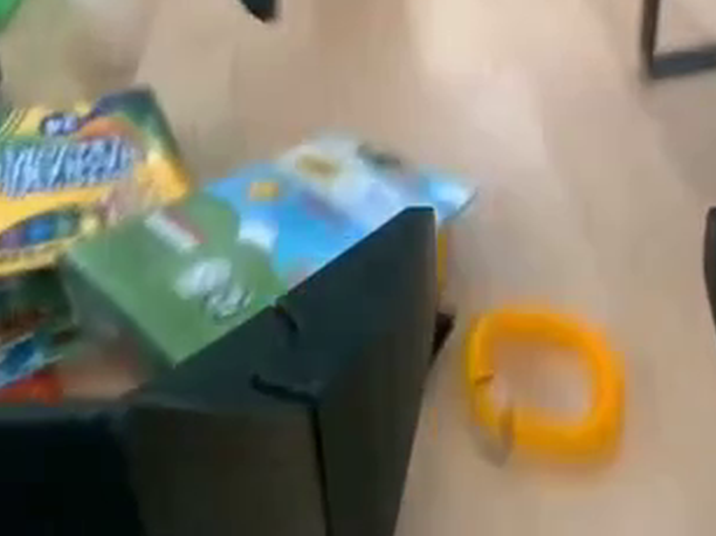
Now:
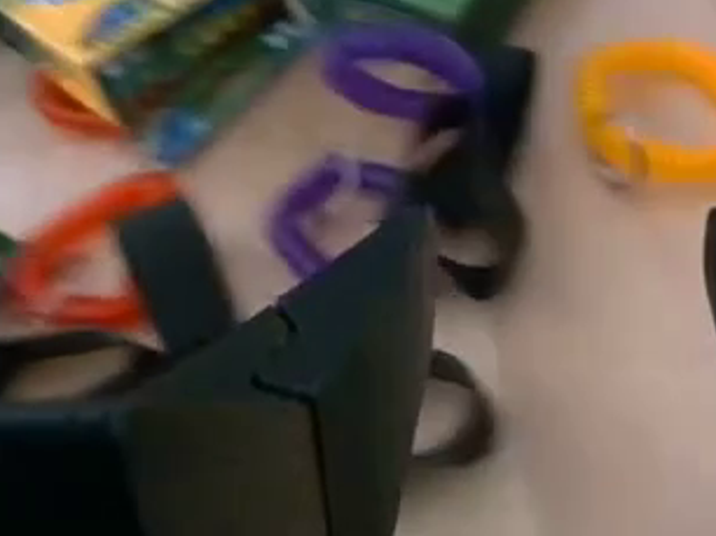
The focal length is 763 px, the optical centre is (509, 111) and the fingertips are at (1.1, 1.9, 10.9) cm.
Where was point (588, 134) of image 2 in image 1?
[472, 396]
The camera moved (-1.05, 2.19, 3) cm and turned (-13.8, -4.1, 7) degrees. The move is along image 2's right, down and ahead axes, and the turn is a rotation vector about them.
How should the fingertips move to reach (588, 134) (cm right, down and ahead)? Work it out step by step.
In image 1: (472, 396)
Lens distortion: small
Without the rotation = (472, 396) rotated by (13.8, 4.1, -7) degrees = (549, 200)
Parallax in y = 200 - 134 = 66 px
Pixels from centre = 200 - 111 = 89 px
Depth = (focal length · move down - pixels from centre · move ahead) / parallax = (763 · 2.19 - 89 · 3) / 66 = (1670.97 - 267) / 66 = 1403.97 / 66 = 21.3 cm
Right of the camera = (x - centre x) · depth / focal length = (588 - 509) · 21.3 / 763 = 2.2 cm
Down from the camera = (y - centre y) · depth / focal length = (134 - 111) · 21.3 / 763 = 0.6 cm
From the fingertips = (right, down, depth) - fingertips = (2.2, 0.6, 21.3) - (1.1, 1.9, 10.9) = (1.1, -1.3, 10.4) cm
Between the fingers? no
